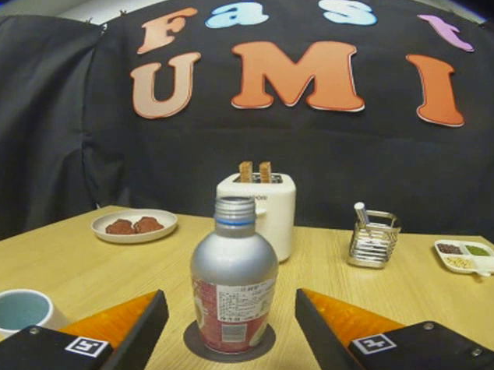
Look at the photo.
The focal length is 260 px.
Operator: I'm wondering whether the bottle is less wide than 5.2cm.
Robot: no
Operator: For this photo, is the white toaster or the dark round coaster closer to the camera? Use a full sentence.
Robot: Between the white toaster and the dark round coaster, the one more in the foreground is the dark round coaster.
Operator: hey which is further back, the plate or the bottle
Use a full sentence.
Robot: Between the plate and the bottle, the greater distance from the camera belongs to the plate.
